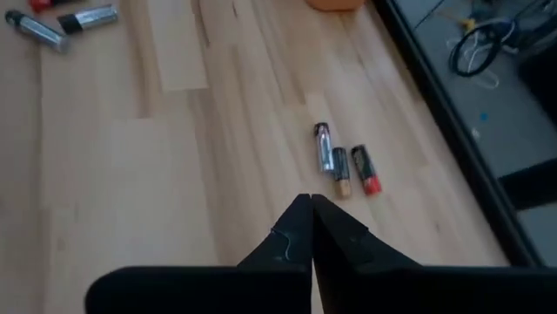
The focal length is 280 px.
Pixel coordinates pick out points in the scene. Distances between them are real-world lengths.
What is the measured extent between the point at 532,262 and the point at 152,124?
378 millimetres

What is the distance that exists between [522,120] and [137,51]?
2.152 metres

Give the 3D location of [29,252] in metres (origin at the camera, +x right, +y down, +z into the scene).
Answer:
(-0.168, 0.063, 0.187)

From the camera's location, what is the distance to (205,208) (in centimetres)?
22.8

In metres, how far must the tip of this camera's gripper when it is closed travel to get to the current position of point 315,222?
0.025

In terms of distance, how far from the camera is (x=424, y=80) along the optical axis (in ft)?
1.121

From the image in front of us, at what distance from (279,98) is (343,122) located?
7.2 centimetres

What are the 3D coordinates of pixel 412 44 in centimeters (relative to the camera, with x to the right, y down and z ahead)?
(16.7, -14.4, 35.4)

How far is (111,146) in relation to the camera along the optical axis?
22.7 cm

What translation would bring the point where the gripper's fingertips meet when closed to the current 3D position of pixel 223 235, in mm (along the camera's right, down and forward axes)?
(-56, 42, 114)

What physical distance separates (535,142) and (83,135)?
7.199 ft

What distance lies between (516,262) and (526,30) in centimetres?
250.3

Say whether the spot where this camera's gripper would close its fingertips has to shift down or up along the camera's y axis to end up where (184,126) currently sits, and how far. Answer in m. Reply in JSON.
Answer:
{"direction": "up", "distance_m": 0.047}

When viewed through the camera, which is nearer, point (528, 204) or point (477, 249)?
point (477, 249)

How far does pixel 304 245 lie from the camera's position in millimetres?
66

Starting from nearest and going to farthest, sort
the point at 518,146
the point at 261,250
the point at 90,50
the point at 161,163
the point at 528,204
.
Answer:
the point at 261,250
the point at 161,163
the point at 90,50
the point at 528,204
the point at 518,146

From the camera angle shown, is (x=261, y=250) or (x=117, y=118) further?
(x=117, y=118)

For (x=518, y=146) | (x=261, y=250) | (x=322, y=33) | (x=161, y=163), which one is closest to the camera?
(x=261, y=250)

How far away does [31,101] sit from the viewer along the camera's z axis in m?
0.225

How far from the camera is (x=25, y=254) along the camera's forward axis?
186 mm

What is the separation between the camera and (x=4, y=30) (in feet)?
0.796

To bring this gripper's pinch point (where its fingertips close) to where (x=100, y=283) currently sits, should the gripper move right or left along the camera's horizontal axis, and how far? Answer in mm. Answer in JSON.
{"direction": "left", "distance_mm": 33}

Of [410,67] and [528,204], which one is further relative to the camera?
[528,204]

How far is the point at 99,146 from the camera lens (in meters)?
0.225

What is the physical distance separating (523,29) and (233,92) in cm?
264.0

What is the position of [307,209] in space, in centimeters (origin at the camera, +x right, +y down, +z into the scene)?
(0.8, 1.6, 8.9)

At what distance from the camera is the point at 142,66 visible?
263mm
